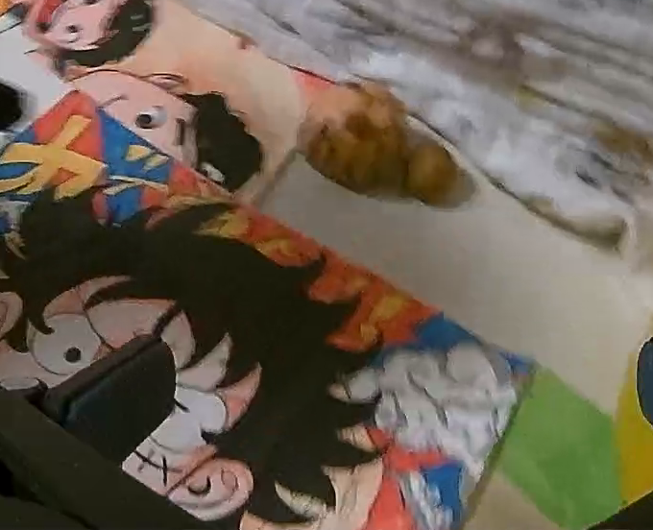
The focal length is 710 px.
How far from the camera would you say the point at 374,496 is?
0.887 feet

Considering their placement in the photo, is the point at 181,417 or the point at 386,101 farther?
the point at 386,101

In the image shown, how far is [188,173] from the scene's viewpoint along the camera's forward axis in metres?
0.341

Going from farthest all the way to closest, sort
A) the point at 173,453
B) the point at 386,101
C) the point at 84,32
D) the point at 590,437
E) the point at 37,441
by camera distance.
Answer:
1. the point at 84,32
2. the point at 386,101
3. the point at 590,437
4. the point at 173,453
5. the point at 37,441

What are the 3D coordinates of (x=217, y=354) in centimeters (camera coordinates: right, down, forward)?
(-4.5, 3.7, 29.4)

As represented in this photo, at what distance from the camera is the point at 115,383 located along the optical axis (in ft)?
0.351

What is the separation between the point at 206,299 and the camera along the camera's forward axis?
0.308 meters

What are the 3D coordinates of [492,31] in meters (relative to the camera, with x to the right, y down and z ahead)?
(0.078, -0.111, 0.323)

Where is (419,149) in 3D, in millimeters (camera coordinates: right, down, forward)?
(46, -57, 351)

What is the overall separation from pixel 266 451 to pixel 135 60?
0.225m

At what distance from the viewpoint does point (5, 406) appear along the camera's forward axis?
0.085 m

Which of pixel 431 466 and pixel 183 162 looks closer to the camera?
pixel 431 466

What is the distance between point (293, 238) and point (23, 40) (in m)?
0.199

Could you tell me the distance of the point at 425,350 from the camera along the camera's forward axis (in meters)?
0.309

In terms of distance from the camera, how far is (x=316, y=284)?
317mm

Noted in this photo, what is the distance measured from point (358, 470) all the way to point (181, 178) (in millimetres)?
160

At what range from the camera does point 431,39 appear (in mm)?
346

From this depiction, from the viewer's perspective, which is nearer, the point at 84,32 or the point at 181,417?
the point at 181,417

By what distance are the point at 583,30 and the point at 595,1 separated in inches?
0.66

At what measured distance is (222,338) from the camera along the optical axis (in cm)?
29.8

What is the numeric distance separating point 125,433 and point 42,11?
0.351 meters

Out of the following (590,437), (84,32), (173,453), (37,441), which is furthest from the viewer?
(84,32)

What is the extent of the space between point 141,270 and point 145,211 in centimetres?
3.1
